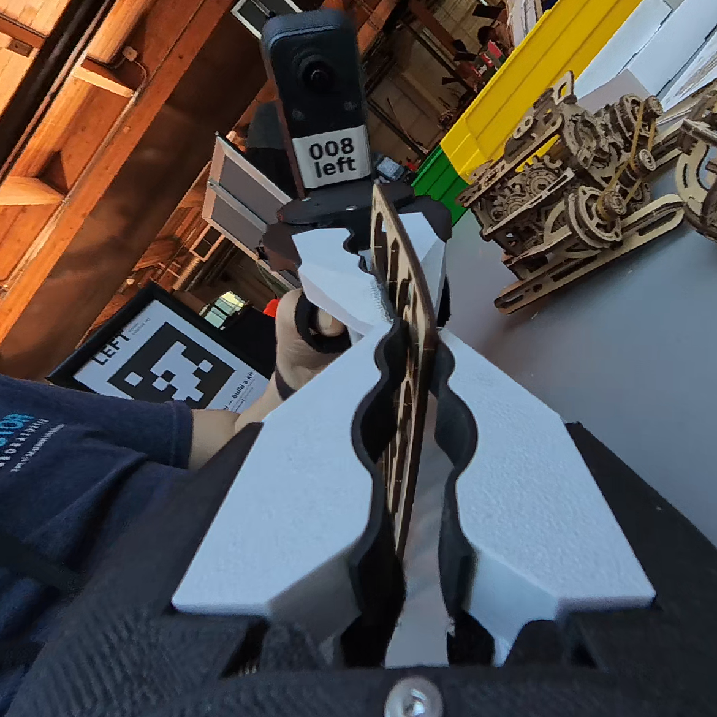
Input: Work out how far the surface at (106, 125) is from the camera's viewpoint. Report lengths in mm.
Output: 5085 mm
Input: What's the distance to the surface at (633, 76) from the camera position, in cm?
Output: 36.8 cm
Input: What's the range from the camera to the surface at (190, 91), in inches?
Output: 198.2 in
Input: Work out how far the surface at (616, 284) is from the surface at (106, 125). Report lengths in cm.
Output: 585.1 cm
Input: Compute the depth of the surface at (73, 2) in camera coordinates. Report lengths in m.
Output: 3.456 m
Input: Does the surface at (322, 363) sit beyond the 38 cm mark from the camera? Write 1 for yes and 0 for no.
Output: 0
